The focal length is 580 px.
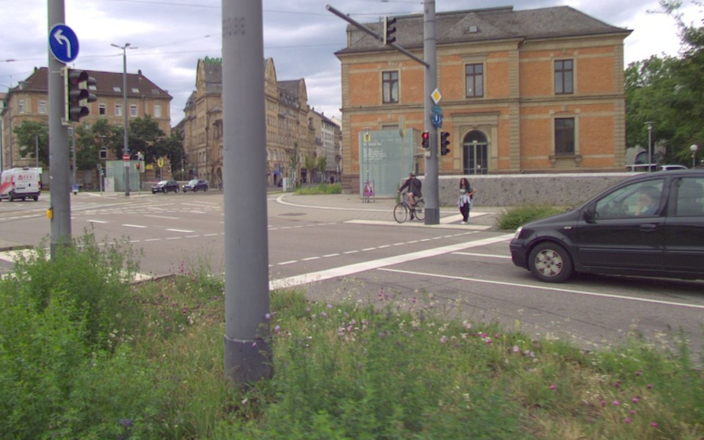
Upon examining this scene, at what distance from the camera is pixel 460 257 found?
36.7ft

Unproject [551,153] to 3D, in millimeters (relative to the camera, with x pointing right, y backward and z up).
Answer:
(14166, -42986, 4683)

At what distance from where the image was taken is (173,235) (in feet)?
54.3

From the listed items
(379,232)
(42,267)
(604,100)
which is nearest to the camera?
(42,267)

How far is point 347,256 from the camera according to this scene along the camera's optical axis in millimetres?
11270

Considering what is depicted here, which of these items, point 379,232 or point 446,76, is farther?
point 446,76

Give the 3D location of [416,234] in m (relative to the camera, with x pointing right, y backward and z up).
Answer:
(1.80, -16.83, -0.40)

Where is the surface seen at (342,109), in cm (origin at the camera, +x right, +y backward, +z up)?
(-81, -4502, 843)

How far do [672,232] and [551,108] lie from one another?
37743 millimetres

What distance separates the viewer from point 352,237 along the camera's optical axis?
15587 millimetres

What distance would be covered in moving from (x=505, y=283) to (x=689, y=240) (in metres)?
2.13

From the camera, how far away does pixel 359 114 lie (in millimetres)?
44868

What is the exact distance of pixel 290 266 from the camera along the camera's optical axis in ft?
31.5

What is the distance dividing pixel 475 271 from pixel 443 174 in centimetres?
3479

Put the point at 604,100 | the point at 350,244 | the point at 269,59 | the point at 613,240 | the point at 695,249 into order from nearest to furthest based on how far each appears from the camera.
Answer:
the point at 269,59
the point at 695,249
the point at 613,240
the point at 350,244
the point at 604,100

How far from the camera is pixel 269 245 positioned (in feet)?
44.4

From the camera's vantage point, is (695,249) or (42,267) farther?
(42,267)

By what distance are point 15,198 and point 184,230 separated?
28802mm

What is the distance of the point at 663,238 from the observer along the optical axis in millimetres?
7420

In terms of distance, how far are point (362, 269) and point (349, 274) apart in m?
0.50

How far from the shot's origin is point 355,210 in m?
28.1

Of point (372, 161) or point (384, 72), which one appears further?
point (384, 72)

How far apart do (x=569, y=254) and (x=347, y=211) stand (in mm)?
19598
